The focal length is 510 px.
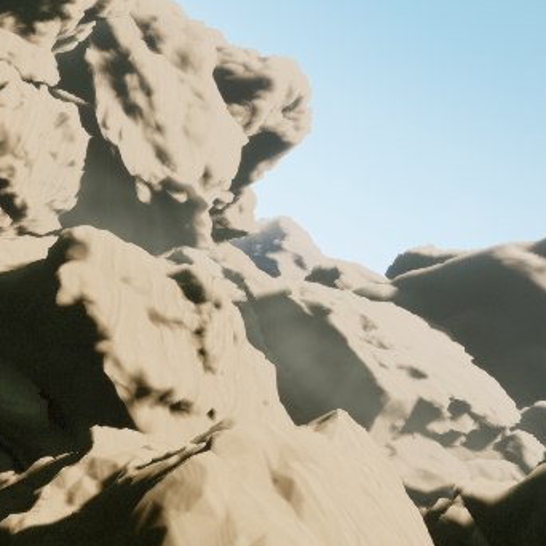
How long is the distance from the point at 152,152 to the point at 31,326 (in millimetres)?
41770

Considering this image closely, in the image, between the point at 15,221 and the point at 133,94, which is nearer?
the point at 15,221

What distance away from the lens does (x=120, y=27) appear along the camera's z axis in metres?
70.5

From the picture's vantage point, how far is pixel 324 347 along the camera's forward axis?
206ft

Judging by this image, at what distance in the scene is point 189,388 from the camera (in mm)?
28363

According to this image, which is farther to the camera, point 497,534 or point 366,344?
point 366,344

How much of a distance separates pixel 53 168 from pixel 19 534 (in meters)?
47.5

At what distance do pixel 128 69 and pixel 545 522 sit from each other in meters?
69.4

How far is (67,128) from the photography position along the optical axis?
52.6 metres

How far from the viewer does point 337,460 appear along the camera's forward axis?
45.6 feet

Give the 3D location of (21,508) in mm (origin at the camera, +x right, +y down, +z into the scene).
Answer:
(-7745, 7202, 14888)

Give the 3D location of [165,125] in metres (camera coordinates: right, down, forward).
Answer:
(-15.21, -20.59, 68.55)

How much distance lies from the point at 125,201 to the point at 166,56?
26658 millimetres

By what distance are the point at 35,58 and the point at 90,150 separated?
15538 mm

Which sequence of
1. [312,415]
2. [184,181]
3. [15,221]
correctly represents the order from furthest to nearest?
[184,181], [312,415], [15,221]

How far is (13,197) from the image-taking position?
156ft

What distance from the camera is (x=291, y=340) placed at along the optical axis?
217ft

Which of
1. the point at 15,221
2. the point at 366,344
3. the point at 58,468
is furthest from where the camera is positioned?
the point at 366,344

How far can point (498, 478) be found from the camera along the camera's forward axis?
56.6m

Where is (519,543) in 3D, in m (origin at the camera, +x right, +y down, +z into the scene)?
(9.80, 11.02, 23.37)

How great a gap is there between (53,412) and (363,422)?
3377cm

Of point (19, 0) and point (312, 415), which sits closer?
point (19, 0)

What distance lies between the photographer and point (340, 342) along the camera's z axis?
62006mm
